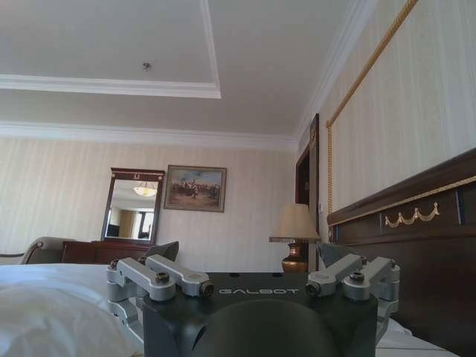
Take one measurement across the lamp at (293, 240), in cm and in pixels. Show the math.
Real size ≈ 53.3 cm
Endpoints: (282, 266), (308, 207)
Size in pixels = √((308 - 282)² + (266 - 207)²) = 64 px
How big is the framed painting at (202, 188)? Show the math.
Real size ≈ 78.5 cm
Endpoints: (166, 186), (224, 190)
Size in pixels = √((224 - 166)² + (190 - 186)²) = 58 px
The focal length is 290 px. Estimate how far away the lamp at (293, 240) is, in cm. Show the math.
Distance = focal length × real size / size in pixels = 290 × 53.3 / 64 = 241.5 cm
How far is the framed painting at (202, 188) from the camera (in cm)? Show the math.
Distance = focal length × real size / size in pixels = 290 × 78.5 / 58 = 392.5 cm
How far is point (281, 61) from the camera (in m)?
2.484
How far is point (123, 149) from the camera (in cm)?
404.9
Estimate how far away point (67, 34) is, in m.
2.493
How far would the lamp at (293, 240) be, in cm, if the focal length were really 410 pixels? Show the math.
Distance = focal length × real size / size in pixels = 410 × 53.3 / 64 = 341.5 cm
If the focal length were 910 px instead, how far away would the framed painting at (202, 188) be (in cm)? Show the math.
Distance = focal length × real size / size in pixels = 910 × 78.5 / 58 = 1231.6 cm
